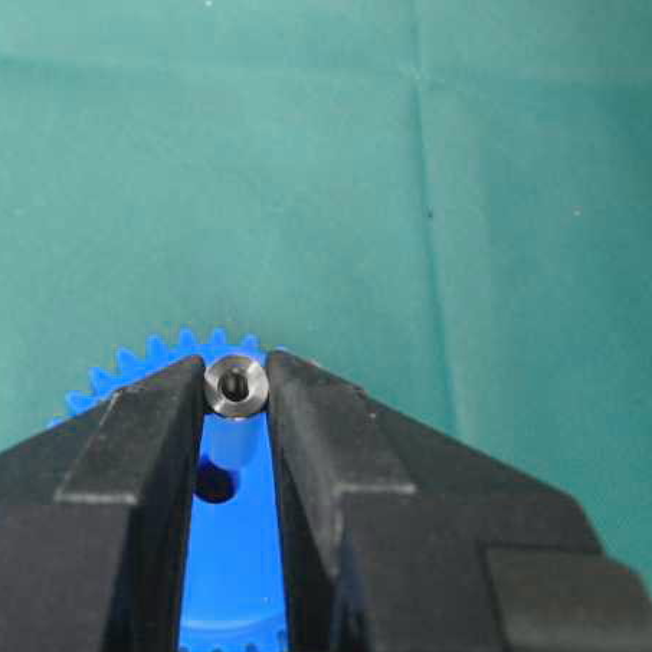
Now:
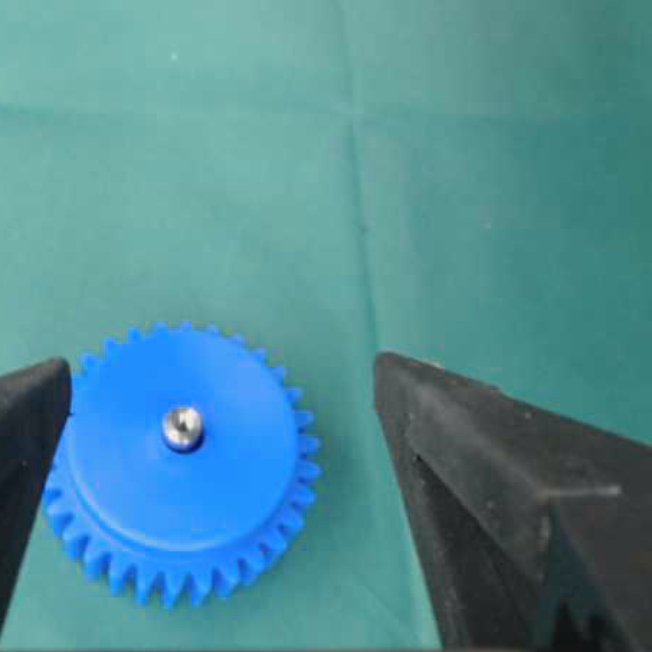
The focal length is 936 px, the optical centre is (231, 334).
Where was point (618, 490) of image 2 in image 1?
on the gripper
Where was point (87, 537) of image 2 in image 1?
hidden
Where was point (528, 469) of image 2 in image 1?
on the gripper
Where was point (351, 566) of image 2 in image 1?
hidden
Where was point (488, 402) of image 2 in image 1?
on the gripper
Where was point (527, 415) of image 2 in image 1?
on the gripper
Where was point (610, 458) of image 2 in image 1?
on the gripper
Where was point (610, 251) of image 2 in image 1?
out of view
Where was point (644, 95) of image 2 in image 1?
out of view
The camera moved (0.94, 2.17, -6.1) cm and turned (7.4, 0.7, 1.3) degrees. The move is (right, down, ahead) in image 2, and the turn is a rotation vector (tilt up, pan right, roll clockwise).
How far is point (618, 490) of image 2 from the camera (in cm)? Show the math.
In image 1: it moves with the camera, so can't triangulate
Depth by eye ≈ 8.6 cm
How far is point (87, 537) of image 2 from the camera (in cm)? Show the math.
In image 1: hidden, so can't triangulate
Depth by eye ≈ 27.9 cm
